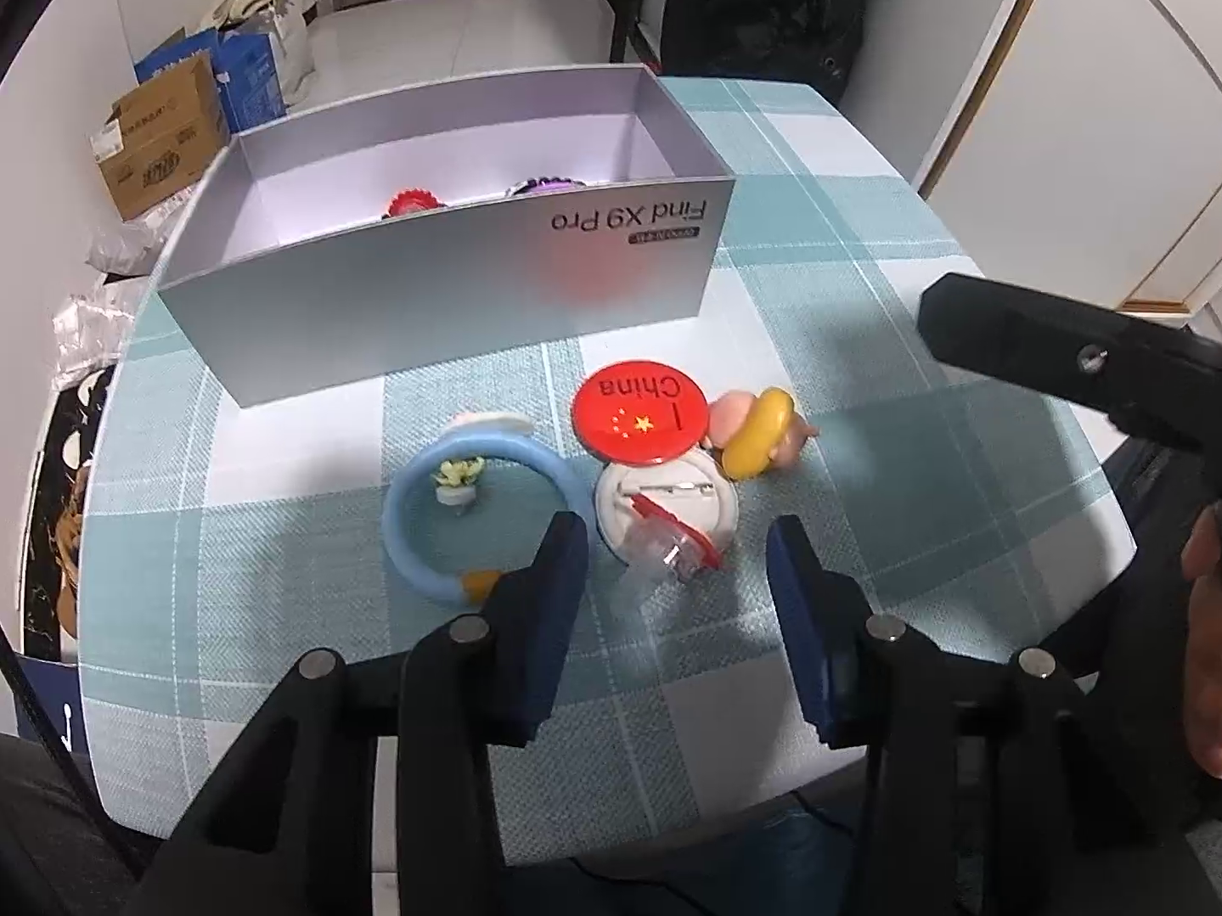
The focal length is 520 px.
Judging by the image, how wide do you think the red-topped charm at (639, 411) is in mm? Return JSON.
Answer: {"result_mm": 42}
Which of these is closer to the viewer: the red-topped charm at (639, 411) or the shallow grey rectangular box at (290, 281)? Return JSON.
Answer: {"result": "shallow grey rectangular box"}
